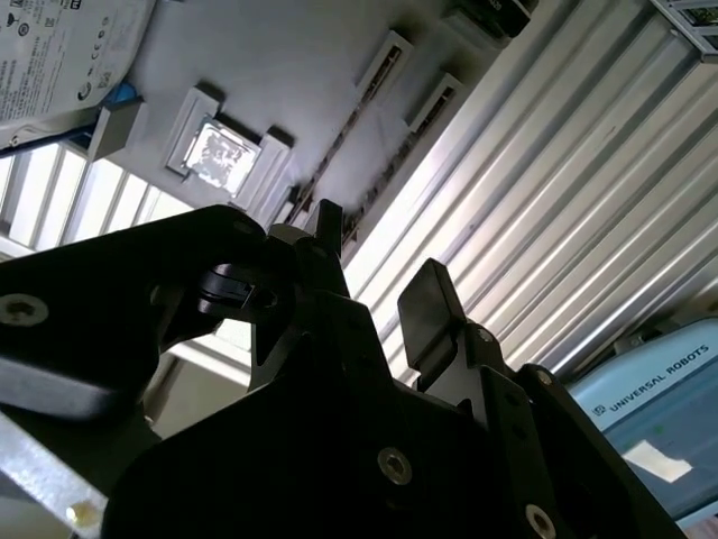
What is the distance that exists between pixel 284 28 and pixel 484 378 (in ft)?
0.74

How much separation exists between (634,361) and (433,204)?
186mm

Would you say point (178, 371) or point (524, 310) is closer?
point (524, 310)

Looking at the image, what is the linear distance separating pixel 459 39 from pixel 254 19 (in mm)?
114

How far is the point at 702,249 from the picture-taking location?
315mm

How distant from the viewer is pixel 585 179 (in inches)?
11.43

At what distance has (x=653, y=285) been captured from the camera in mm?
329

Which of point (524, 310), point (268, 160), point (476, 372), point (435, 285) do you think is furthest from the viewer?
point (524, 310)

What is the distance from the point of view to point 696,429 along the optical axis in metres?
0.35

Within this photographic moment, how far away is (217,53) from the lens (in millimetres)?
249

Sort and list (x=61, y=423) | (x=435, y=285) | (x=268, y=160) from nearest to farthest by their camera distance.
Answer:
(x=61, y=423) → (x=435, y=285) → (x=268, y=160)

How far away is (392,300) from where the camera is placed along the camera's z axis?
0.34m

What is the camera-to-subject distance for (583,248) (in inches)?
12.39

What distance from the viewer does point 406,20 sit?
24.0 cm

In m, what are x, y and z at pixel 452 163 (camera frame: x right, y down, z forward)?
(0.061, -0.068, 0.285)

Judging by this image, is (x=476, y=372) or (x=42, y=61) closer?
(x=476, y=372)

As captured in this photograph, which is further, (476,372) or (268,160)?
(268,160)

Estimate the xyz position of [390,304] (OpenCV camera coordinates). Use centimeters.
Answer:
(2.5, 2.8, 33.8)

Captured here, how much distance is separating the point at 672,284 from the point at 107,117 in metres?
0.39

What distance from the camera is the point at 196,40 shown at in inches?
9.66

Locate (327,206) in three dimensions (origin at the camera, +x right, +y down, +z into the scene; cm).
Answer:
(-1.0, -2.0, 14.2)

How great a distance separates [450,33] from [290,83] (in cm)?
9.4

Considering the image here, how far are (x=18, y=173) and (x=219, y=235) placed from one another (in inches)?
10.82
